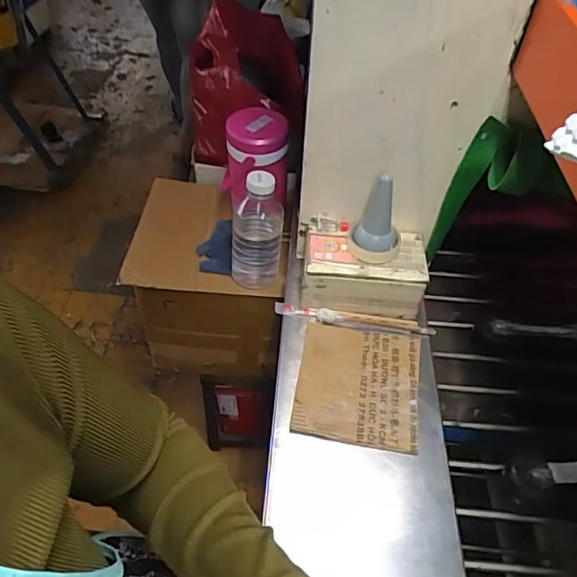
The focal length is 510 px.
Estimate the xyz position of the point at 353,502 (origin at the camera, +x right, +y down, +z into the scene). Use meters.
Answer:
(0.082, 0.271, 0.644)

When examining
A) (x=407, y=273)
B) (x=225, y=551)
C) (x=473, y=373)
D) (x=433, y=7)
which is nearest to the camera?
(x=225, y=551)

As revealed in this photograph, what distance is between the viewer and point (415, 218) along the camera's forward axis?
0.84 meters

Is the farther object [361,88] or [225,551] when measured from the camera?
[361,88]

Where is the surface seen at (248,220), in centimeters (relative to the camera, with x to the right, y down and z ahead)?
(-7.5, -12.7, 94.3)

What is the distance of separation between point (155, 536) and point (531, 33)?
2.224ft

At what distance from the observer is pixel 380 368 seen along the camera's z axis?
0.77 meters

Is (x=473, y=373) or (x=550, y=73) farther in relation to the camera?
(x=473, y=373)

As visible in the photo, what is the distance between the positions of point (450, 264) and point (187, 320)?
56.6 cm

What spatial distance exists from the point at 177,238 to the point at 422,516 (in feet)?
2.46

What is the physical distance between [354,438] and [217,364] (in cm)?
55.0

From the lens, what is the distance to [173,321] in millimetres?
1085

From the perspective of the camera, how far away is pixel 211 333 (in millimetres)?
1094

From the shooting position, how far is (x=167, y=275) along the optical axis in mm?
1004

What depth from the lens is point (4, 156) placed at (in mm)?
2543

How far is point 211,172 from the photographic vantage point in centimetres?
120.8

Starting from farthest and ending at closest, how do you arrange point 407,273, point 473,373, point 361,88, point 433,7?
point 473,373 → point 407,273 → point 361,88 → point 433,7

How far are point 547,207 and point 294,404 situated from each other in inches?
27.12

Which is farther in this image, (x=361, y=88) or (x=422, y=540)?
(x=361, y=88)

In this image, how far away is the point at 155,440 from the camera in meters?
0.37

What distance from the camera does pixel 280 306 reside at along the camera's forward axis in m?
0.85

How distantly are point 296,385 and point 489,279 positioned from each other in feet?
1.58

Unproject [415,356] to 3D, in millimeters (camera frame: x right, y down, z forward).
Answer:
(199, 107, 798)
